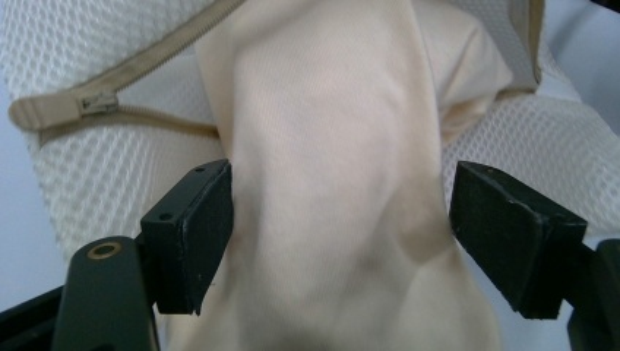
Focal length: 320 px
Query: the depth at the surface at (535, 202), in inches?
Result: ~2.8 inches.
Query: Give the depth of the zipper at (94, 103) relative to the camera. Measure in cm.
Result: ~10.2 centimetres.
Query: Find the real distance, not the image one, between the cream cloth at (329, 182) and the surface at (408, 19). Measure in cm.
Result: ~5.6 centimetres.
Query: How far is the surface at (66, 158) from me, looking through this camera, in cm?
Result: ~9.9 centimetres.
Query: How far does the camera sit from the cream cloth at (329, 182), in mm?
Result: ~87 millimetres.
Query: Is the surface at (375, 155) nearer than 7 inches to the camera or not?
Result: Yes.
